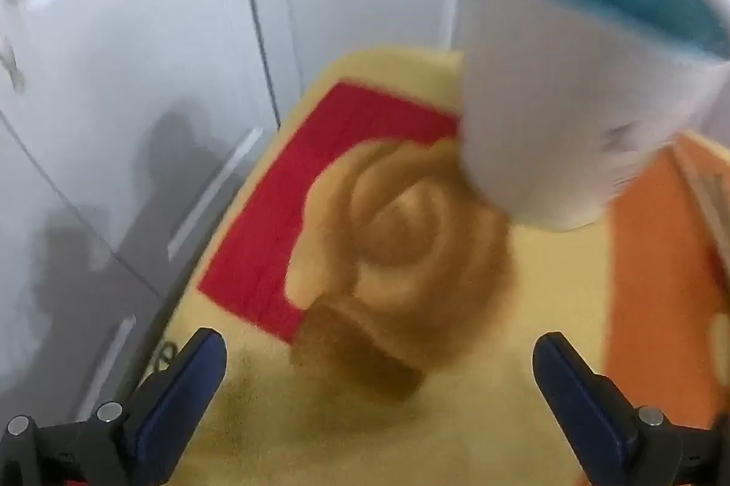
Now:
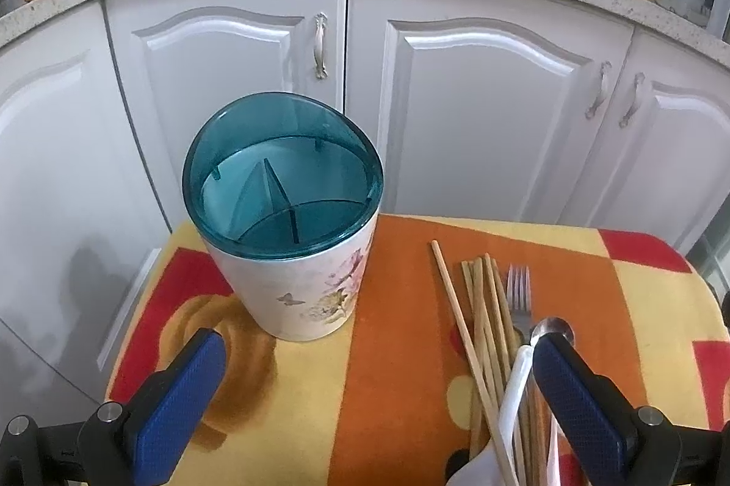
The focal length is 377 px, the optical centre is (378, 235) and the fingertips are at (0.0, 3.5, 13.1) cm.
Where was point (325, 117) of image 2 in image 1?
out of view
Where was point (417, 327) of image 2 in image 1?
[674, 238]
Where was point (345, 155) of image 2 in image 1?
out of view
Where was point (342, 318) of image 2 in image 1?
[599, 209]
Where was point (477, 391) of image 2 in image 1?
out of view
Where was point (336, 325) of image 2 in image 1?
[592, 216]
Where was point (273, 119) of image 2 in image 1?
out of view
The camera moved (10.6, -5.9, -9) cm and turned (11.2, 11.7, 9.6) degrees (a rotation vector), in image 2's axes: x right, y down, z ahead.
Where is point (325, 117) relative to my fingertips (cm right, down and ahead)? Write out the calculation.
In image 1: out of view, so can't triangulate
Depth by eye ≈ 24.8 cm
Right of the camera ≈ -3.6 cm
Down from the camera ≈ -8.0 cm
From the fingertips = (right, down, depth) − fingertips = (-3.6, -8.0, 24.8) − (0.0, 3.5, 13.1) = (-3.6, -11.5, 11.7) cm
Would the fingertips close on that exact spot? no
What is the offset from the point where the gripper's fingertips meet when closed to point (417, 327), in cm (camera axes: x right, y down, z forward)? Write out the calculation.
In image 1: (674, 238)
Lens distortion: too large to triangulate
Depth by eye ≈ 28.8 cm
Right of the camera ≈ 3.1 cm
Down from the camera ≈ 7.3 cm
From the fingertips = (right, down, depth) − fingertips = (3.1, 7.3, 28.8) − (0.0, 3.5, 13.1) = (3.1, 3.8, 15.7) cm
Would the fingertips close on that exact spot? no
